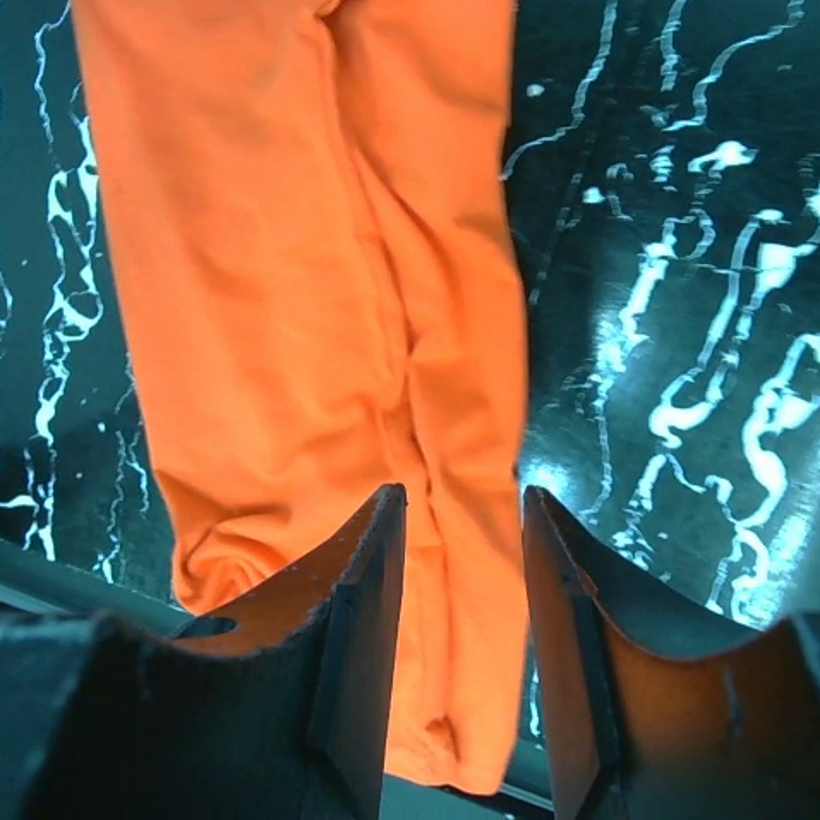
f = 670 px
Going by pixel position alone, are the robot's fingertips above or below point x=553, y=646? above
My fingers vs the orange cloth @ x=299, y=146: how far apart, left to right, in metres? 0.067 metres left
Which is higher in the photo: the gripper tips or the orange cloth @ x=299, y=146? the orange cloth @ x=299, y=146
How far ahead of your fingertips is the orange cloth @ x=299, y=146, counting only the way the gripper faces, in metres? 0.181 metres
